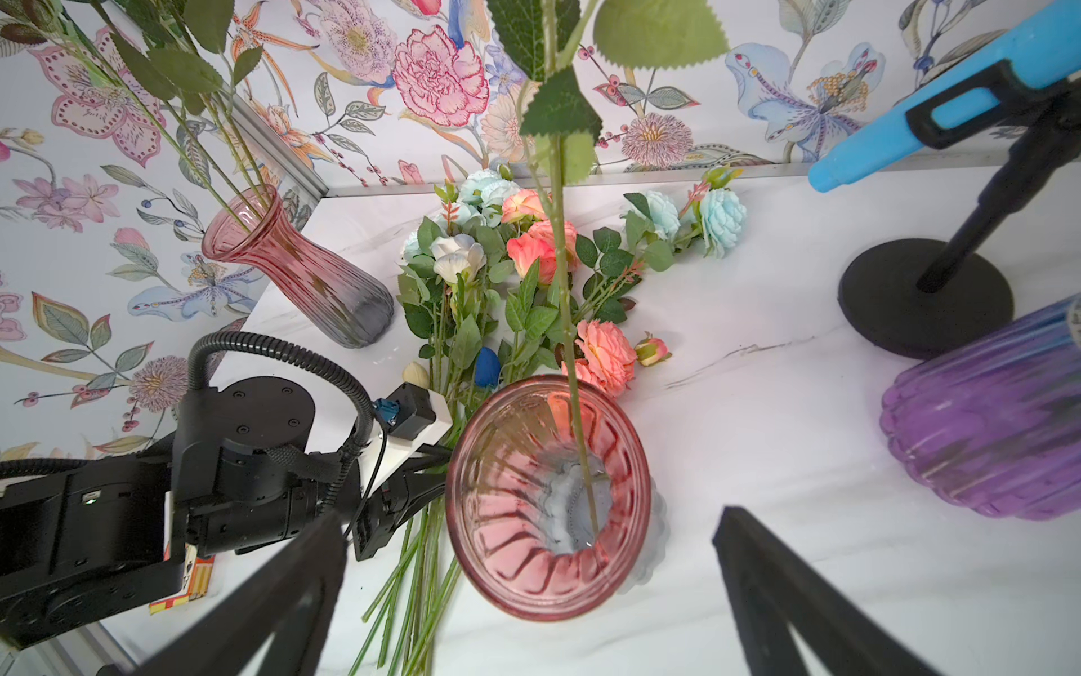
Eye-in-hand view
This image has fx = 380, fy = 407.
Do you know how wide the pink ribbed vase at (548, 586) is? 9.7 cm
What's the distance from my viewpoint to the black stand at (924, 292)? 33.0 cm
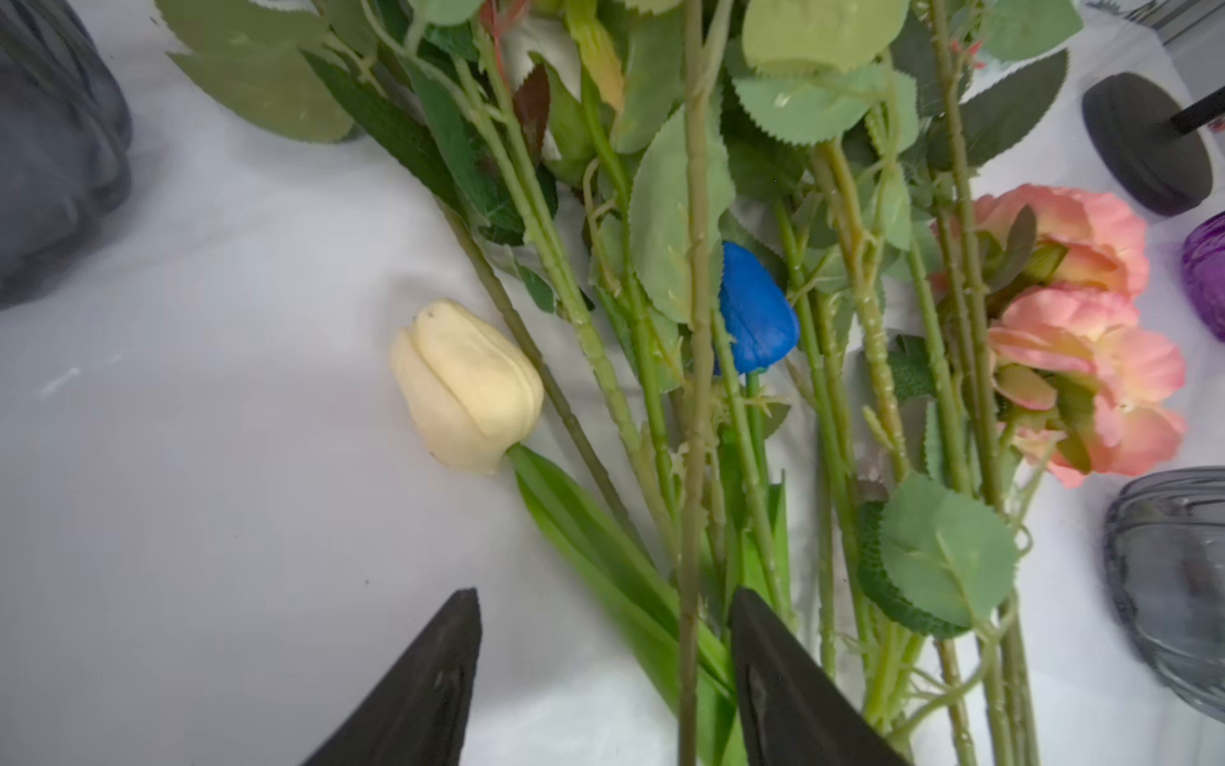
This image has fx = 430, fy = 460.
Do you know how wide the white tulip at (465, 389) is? 3.8 cm
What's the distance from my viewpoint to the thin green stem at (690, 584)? 9.4 cm
